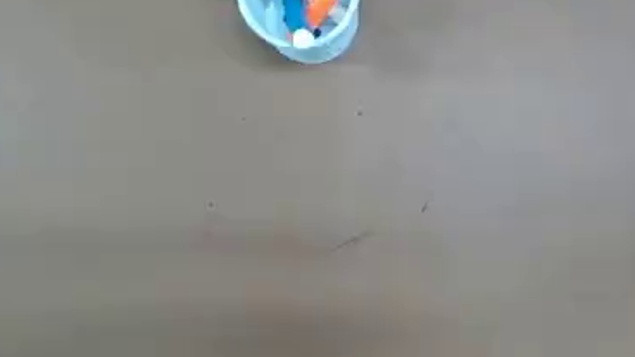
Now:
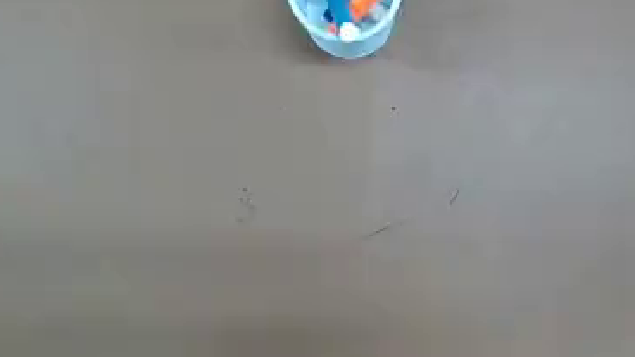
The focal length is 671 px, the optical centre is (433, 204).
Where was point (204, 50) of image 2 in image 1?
[160, 60]
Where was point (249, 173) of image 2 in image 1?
[211, 186]
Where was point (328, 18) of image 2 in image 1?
[286, 23]
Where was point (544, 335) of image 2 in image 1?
[522, 344]
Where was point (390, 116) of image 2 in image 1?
[356, 122]
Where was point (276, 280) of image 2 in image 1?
[243, 295]
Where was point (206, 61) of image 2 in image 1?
[162, 71]
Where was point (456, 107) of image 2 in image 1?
[424, 111]
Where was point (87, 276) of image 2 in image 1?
[47, 298]
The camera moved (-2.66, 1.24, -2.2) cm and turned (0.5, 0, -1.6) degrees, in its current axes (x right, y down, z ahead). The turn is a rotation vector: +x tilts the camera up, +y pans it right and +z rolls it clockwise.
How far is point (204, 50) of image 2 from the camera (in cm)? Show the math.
Match in image 1: (160, 60)
Lens distortion: small
With the camera's turn undone = (160, 60) rotated by (-0.5, 0, 1.6) degrees = (165, 59)
Parallax in x = 165 - 204 = -39 px
Pixels from centre = 165 - 433 = -268 px
Depth = (focal length * move right - pixels from centre * move ahead) / parallax = (671 * (-2.66) - (-268) * (-2.2)) / (-39) = (-1784.86 - 589.6) / (-39) = -2374.46 / (-39) = 60.9 cm
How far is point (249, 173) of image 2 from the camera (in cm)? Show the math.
Match in image 1: (211, 186)
Lens distortion: small
With the camera's turn undone = (211, 186) rotated by (-0.5, 0, 1.6) degrees = (212, 186)
Parallax in x = 212 - 249 = -37 px
Pixels from centre = 212 - 433 = -221 px
Depth = (focal length * move right - pixels from centre * move ahead) / parallax = (671 * (-2.66) - (-221) * (-2.2)) / (-37) = (-1784.86 - 486.2) / (-37) = -2271.06 / (-37) = 61.4 cm
